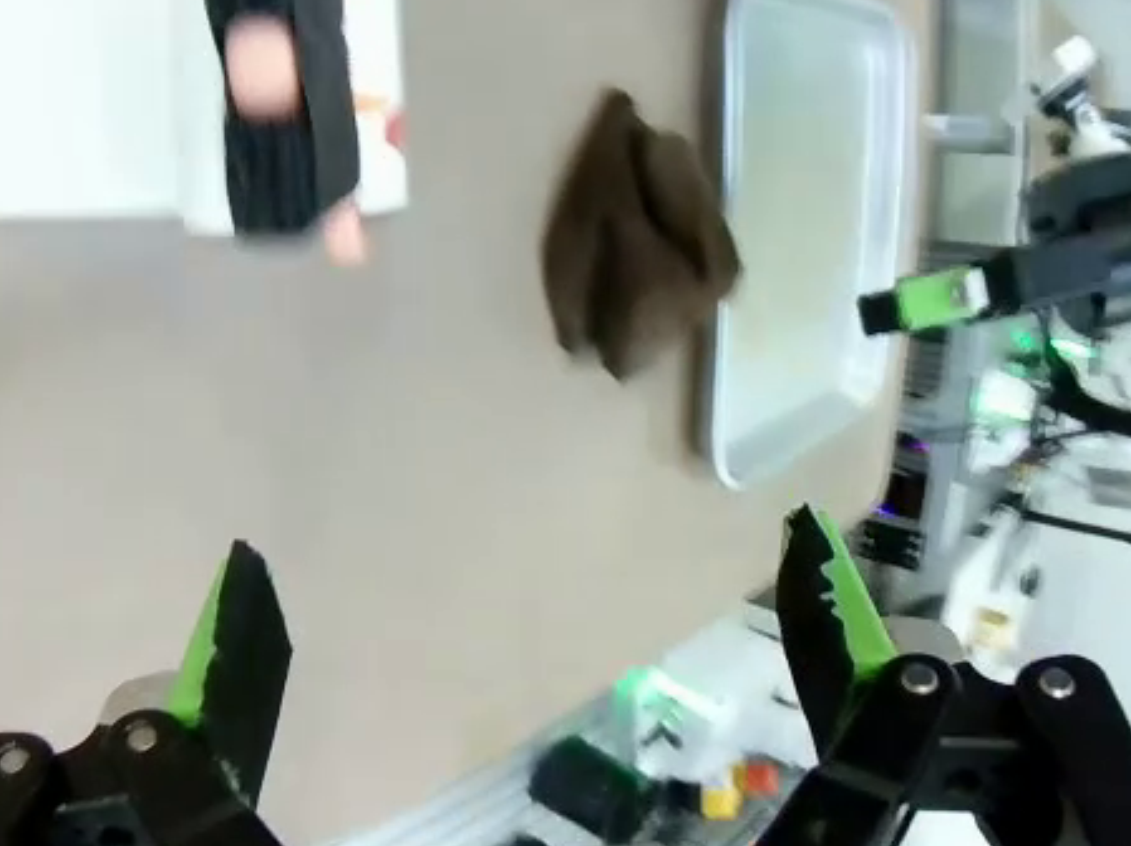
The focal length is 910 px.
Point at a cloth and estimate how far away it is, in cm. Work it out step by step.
Location: (643, 258)
Edge pixels: (586, 346), (692, 146)
Span in the image = √((692 − 586)² + (346 − 146)²) = 226 px
Real span ≈ 12.5 cm
Distance = focal length × real span / span in the image = 910 × 12.5 / 226 = 50.3 cm
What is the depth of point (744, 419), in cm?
66.1
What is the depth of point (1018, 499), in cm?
212.9
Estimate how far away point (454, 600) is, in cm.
47.2
